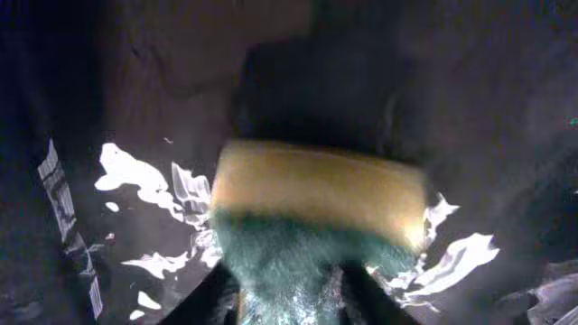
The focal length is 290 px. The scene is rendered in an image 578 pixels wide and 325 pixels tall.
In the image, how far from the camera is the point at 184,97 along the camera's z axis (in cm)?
8.2

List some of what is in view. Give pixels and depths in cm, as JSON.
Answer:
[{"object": "sponge", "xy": [316, 193], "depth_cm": 7.4}]

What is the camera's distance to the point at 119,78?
8.2 centimetres

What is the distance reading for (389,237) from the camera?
77mm

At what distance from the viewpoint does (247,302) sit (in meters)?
0.082

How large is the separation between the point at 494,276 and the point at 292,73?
9.8cm

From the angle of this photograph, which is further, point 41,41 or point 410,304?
point 410,304

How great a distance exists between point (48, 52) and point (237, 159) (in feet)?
0.200

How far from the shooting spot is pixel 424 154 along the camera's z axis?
0.080 metres

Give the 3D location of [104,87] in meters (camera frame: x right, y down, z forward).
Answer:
(-0.054, -0.022, 0.084)

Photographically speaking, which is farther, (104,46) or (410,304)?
(410,304)

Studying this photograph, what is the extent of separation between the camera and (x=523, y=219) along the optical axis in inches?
3.45

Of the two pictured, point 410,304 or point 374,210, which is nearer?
point 374,210

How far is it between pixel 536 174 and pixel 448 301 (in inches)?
2.35

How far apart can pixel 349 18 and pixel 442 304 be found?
0.110 metres

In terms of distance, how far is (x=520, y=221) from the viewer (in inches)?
3.47

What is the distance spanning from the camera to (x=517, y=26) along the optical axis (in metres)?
0.062

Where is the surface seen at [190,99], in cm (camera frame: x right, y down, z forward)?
(-2.8, -1.8, 8.2)
